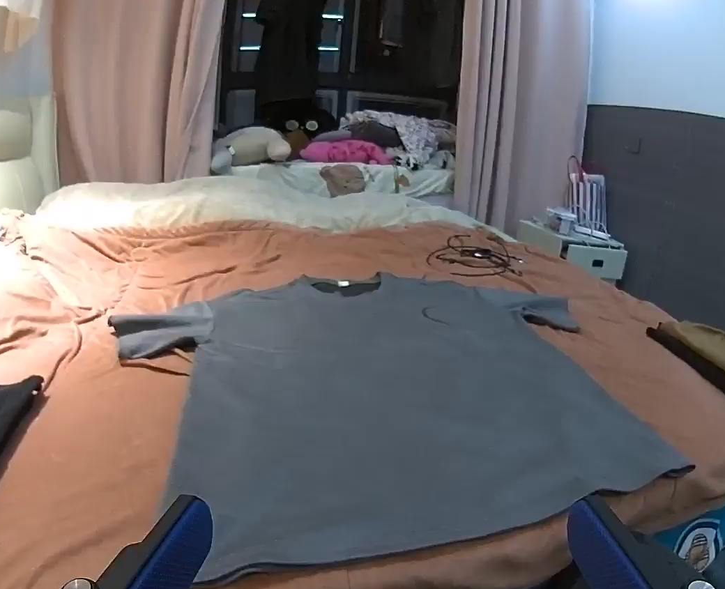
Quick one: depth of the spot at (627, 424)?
Around 0.41 m
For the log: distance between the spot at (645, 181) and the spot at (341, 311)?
Around 1.67 m
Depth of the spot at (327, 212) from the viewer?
Around 1.34 m
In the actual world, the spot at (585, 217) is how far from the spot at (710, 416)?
Around 1.57 m
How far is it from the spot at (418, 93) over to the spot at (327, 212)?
Around 1.65 m
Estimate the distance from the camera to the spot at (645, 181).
Around 1.62 m
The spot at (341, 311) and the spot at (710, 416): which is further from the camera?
The spot at (341, 311)
